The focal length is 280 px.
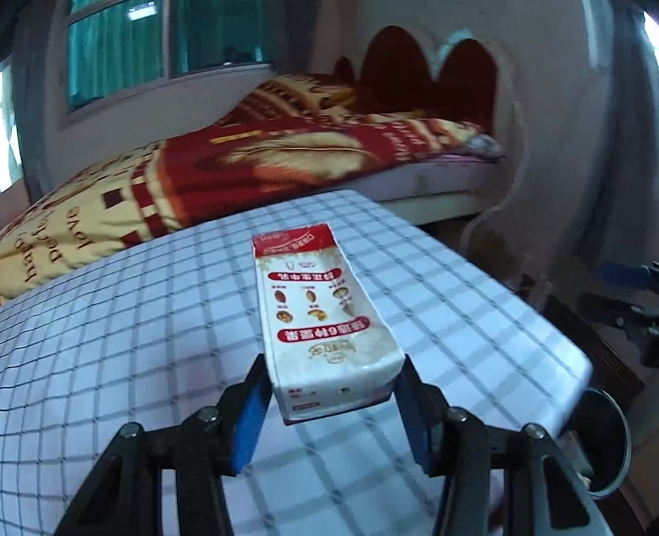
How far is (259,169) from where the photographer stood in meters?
0.52

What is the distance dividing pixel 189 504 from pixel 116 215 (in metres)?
0.56

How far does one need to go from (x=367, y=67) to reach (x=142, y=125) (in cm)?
148.4

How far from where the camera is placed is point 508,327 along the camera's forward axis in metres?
0.23

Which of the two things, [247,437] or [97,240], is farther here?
[97,240]

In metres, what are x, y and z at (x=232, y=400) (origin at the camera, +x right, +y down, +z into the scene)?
(-0.032, 0.043, 0.080)

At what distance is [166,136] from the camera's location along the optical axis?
1.49m

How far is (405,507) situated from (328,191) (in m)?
0.58

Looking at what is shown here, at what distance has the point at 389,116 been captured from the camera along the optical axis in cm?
96.2

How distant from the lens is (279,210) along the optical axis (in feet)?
1.60

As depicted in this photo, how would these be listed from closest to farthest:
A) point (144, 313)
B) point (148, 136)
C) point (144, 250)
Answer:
point (144, 313) < point (144, 250) < point (148, 136)

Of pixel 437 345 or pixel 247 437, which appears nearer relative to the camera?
pixel 247 437

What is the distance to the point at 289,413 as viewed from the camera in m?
0.10

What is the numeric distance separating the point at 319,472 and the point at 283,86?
5.478ft

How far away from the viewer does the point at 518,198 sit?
2.850ft

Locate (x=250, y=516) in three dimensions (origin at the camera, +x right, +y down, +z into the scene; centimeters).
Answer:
(-5.0, 15.2, 11.6)

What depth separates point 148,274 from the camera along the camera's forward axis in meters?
0.34

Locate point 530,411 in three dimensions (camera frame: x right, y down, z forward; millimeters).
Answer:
(161, 110, 156)

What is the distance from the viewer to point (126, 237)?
17.30 inches

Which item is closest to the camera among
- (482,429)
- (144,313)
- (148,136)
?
(482,429)

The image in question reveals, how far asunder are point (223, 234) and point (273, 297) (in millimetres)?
349

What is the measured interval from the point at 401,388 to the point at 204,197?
0.51 m

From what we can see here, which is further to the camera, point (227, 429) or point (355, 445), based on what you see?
point (355, 445)
